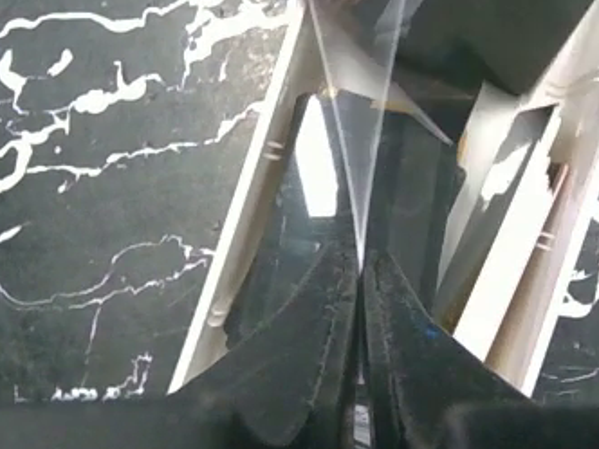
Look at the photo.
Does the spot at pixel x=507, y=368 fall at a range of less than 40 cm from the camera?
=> yes
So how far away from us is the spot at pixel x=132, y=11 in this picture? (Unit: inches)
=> Around 12.0 in.
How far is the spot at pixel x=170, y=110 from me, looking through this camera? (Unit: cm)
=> Close to 30.5 cm.
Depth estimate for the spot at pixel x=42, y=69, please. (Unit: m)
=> Close to 0.309 m.
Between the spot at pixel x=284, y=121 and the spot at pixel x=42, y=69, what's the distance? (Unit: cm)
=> Best guess: 12.4 cm.
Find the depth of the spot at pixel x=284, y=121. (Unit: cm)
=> It's roughly 23.4 cm from the lens.
